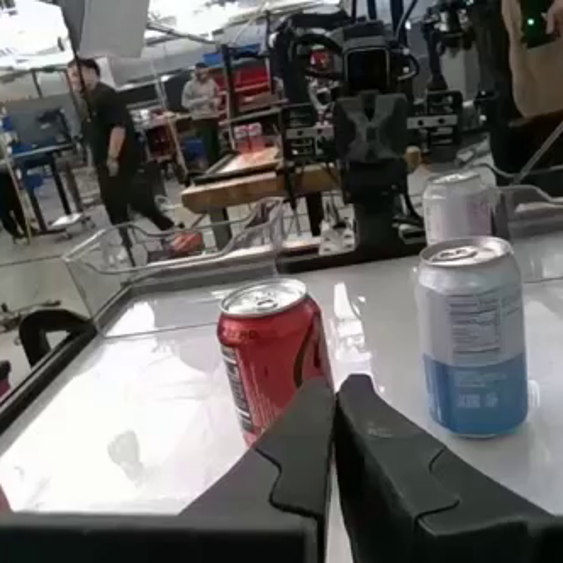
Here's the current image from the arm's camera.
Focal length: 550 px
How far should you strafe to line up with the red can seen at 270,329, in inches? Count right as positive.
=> -0.8
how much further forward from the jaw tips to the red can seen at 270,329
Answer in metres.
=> 0.198
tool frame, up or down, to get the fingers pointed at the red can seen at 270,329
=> down
